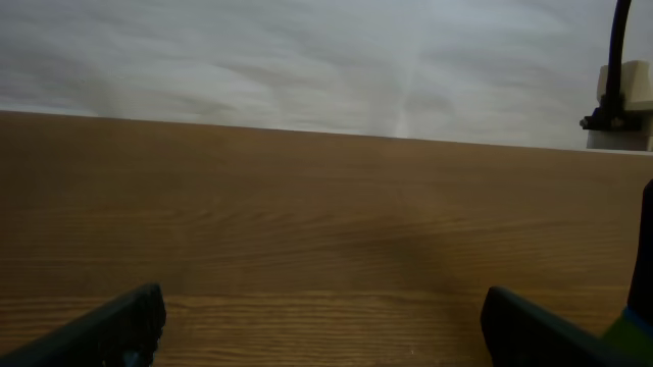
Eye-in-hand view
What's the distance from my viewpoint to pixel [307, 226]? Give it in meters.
0.401 m
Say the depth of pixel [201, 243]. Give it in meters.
0.354 m
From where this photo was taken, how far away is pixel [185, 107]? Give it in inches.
23.2 in
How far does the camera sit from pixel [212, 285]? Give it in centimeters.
31.0 cm
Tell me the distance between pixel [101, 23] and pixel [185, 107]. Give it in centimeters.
16.8 cm
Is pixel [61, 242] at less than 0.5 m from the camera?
yep
